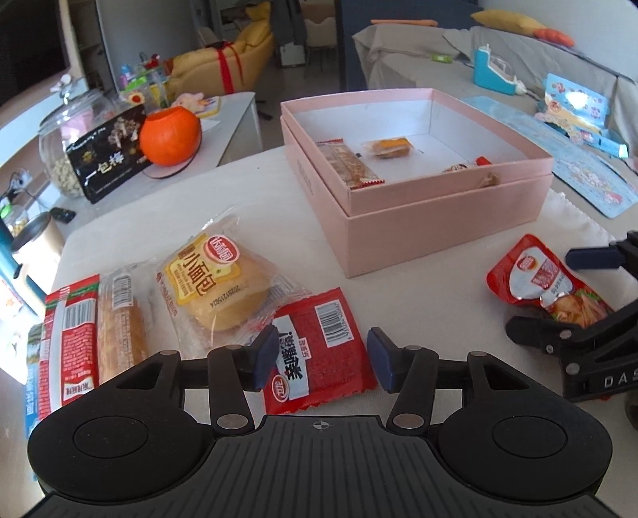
Q: Of the pink box at 439,223 and the flat red packet at 319,351, which lies nearer to the camera?
A: The flat red packet
Q: Of the orange snack at 389,148 and the table at 419,303, which lies nearer to the camera?
A: The table
Q: Of the wrapped bar at 347,163 and the red-and-white wrapper at 72,339, which lies nearer to the camera?
A: The red-and-white wrapper
